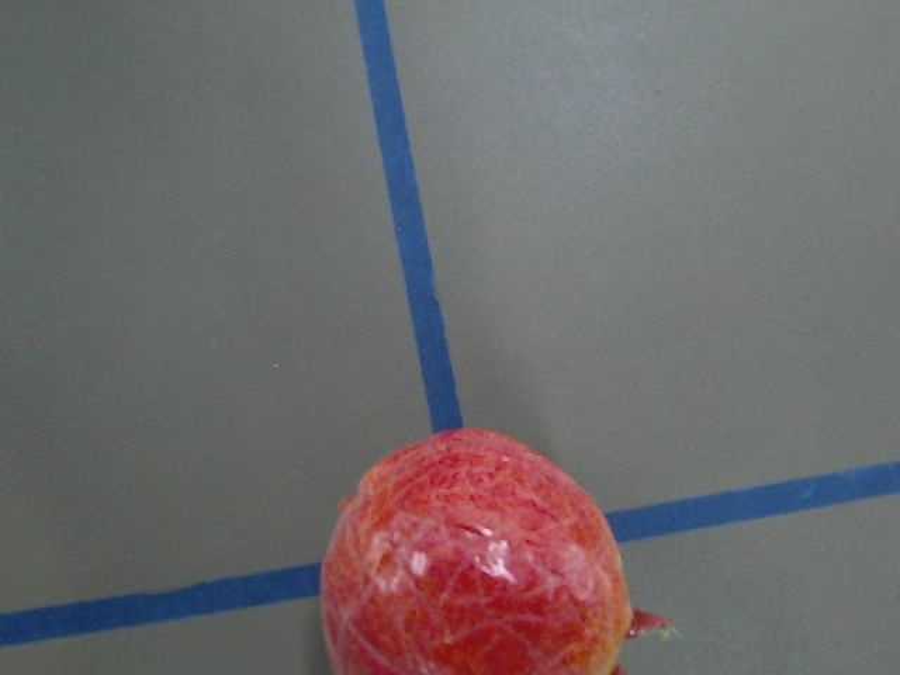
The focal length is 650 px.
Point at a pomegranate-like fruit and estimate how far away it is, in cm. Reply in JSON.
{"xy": [473, 563], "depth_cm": 13.9}
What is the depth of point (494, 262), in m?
0.215
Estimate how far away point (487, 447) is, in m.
0.164
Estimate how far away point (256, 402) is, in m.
0.210
